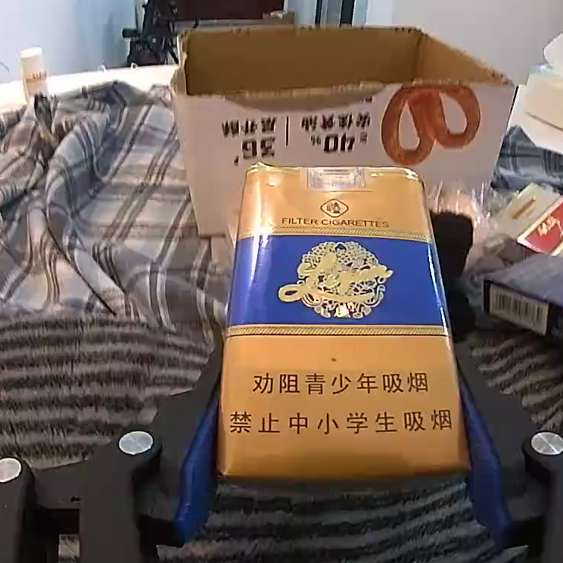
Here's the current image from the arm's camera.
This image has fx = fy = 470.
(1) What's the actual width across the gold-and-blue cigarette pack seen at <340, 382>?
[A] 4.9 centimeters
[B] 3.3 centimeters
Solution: A
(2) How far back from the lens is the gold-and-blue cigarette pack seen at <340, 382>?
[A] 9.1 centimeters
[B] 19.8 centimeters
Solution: A
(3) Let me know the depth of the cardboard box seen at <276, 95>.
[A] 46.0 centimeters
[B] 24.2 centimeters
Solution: B
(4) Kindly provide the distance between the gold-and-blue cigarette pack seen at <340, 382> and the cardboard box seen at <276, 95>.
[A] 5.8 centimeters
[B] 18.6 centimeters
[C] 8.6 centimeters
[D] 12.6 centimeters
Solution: B
